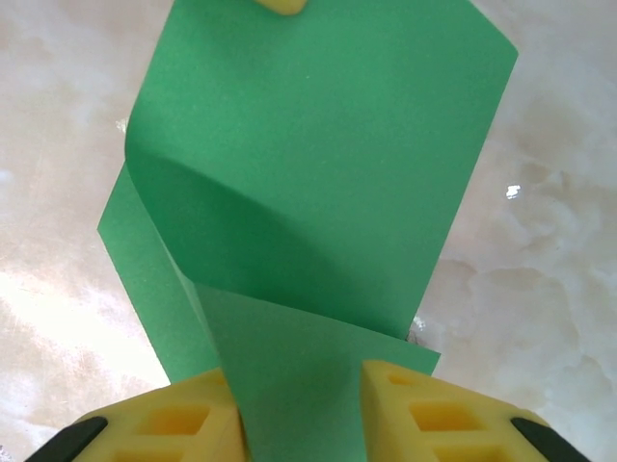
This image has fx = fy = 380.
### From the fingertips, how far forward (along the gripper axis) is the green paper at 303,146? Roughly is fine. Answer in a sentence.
Along the tool axis, the green paper at 303,146 sits beyond the tool tip by 4 centimeters.

